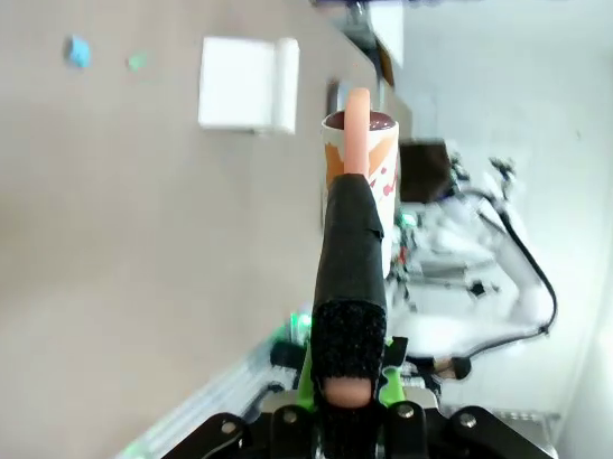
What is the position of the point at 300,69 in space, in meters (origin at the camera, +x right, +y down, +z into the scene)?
(-0.011, -0.281, 0.680)

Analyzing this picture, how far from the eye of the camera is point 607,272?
3052 mm

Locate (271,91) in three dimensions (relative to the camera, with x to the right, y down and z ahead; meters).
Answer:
(-0.041, -0.162, 0.456)

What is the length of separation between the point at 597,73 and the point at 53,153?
4.284m

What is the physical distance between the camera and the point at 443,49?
3605 mm

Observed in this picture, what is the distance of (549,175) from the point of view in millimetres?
3371

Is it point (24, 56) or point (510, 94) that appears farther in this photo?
point (510, 94)

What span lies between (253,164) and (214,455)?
511 mm

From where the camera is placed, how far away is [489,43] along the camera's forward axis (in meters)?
3.402

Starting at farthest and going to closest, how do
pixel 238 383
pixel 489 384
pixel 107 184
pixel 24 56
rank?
pixel 489 384 → pixel 238 383 → pixel 107 184 → pixel 24 56

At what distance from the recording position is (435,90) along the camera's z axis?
12.174ft

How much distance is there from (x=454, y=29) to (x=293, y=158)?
362.9 cm

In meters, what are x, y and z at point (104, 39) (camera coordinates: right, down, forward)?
(-0.175, -0.164, 0.296)

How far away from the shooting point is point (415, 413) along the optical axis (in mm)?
94

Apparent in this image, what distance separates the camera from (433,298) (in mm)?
3679

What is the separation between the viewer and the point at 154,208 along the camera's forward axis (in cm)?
39.0

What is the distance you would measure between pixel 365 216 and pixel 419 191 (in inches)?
34.42

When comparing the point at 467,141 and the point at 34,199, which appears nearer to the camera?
the point at 34,199

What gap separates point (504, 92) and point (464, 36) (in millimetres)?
688

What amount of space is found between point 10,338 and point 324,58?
0.739 m

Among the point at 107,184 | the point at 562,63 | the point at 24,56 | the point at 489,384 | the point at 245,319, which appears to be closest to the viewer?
the point at 24,56

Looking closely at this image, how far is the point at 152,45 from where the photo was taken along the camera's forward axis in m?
0.352

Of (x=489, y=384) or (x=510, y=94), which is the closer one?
(x=510, y=94)
